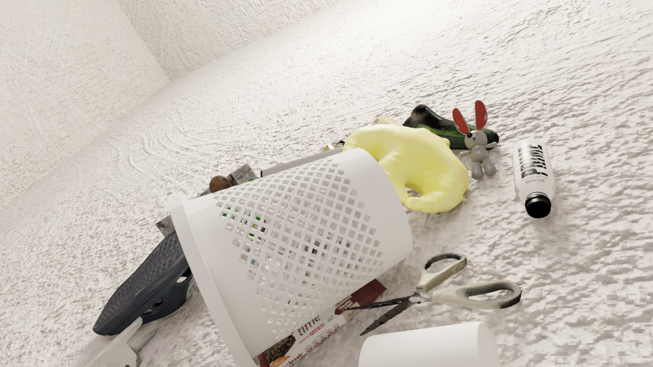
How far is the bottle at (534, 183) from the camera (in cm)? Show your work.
Edge pixels: (529, 139), (539, 218)
Real span across the view ~ 8.8 cm
Span in pixels = sqrt((539 - 529)**2 + (218 - 139)**2) = 80 px
Focal length ~ 470 px
Depth = focal length * real span / span in pixels = 470 * 8.8 / 80 = 51.7 cm
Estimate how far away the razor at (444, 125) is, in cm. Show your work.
Edge pixels: (412, 111), (498, 143)
Real span across the view ~ 13.4 cm
Span in pixels = sqrt((498 - 412)**2 + (143 - 111)**2) = 92 px
Depth = focal length * real span / span in pixels = 470 * 13.4 / 92 = 68.5 cm
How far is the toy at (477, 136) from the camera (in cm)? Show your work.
Edge pixels: (455, 108), (479, 179)
Real span across the view ~ 10.0 cm
Span in pixels = sqrt((479 - 455)**2 + (179 - 108)**2) = 75 px
Depth = focal length * real span / span in pixels = 470 * 10.0 / 75 = 62.7 cm
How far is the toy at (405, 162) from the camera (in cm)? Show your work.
Edge pixels: (363, 127), (455, 207)
Real span across the view ~ 15.8 cm
Span in pixels = sqrt((455 - 363)**2 + (207 - 127)**2) = 122 px
Depth = focal length * real span / span in pixels = 470 * 15.8 / 122 = 60.9 cm
